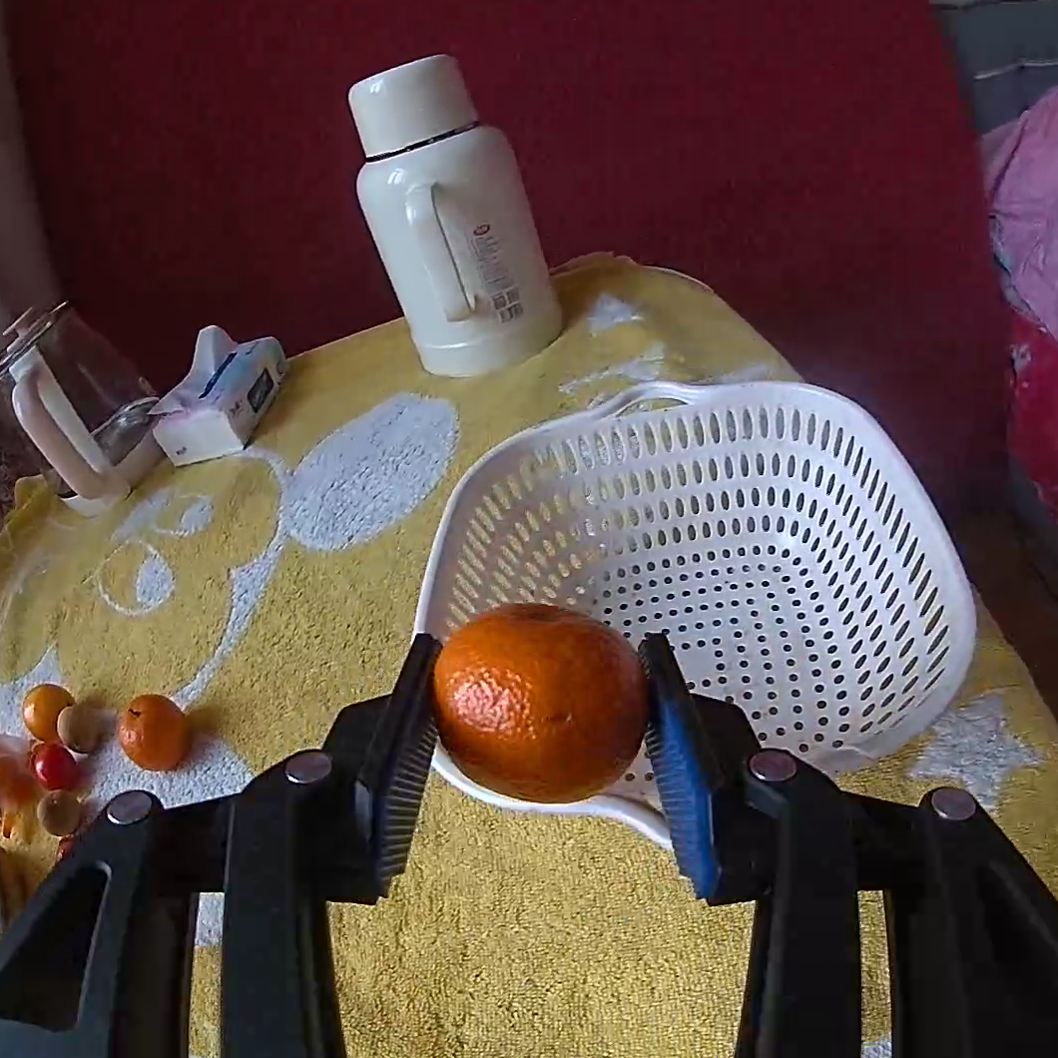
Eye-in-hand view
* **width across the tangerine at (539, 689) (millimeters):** 36
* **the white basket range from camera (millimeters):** 254
